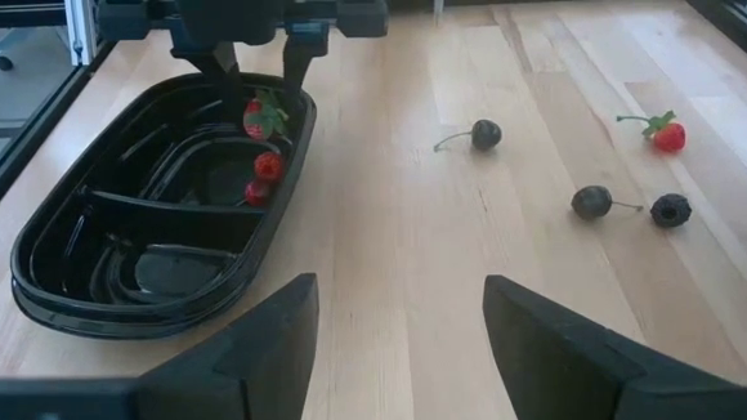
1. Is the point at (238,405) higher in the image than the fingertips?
no
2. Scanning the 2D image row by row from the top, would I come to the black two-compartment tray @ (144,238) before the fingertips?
yes
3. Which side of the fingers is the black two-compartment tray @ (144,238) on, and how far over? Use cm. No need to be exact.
left by 17 centimeters
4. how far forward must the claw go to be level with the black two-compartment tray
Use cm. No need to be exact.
18 centimeters
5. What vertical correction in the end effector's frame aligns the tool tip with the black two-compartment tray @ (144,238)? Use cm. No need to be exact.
down by 5 centimeters
